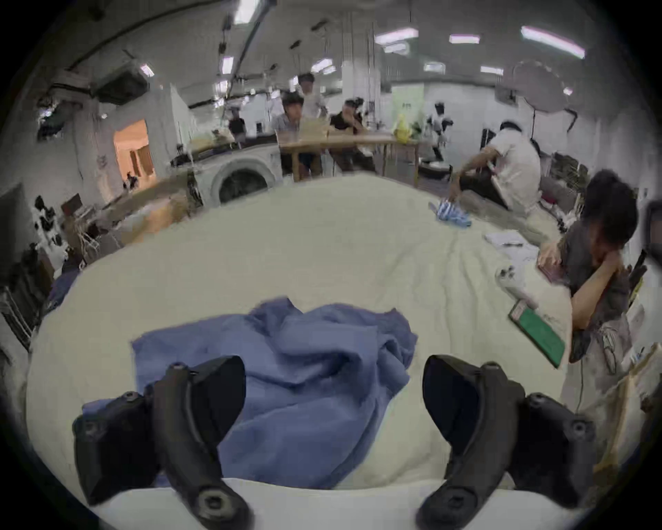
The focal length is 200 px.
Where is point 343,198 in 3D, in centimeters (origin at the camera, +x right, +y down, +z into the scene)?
(4.8, -26.1, 72.8)

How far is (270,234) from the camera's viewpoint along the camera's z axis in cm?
52.0

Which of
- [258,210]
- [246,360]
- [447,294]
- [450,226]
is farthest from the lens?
[258,210]

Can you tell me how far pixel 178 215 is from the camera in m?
1.149

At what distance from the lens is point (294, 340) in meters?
0.231

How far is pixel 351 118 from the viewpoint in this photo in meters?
1.870

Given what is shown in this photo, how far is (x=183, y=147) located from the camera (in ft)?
5.558

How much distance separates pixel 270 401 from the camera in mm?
195

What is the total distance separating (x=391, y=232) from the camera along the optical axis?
509 millimetres

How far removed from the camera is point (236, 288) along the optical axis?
0.359 metres

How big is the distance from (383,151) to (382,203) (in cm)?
215.1

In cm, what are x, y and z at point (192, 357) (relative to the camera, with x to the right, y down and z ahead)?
(-20.5, 13.6, 22.4)

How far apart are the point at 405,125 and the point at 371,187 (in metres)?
1.444

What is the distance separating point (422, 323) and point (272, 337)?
0.754ft

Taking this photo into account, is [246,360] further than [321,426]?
Yes

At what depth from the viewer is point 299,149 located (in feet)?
4.066

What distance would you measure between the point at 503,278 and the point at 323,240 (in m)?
0.443

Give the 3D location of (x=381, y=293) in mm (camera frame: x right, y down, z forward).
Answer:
(89, 49, 342)

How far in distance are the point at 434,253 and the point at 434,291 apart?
136 mm

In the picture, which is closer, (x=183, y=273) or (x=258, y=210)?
(x=183, y=273)

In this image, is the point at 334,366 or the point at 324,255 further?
the point at 324,255

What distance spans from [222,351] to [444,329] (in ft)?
1.127

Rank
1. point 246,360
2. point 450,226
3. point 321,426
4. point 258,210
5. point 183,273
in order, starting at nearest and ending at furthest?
point 321,426
point 246,360
point 183,273
point 450,226
point 258,210
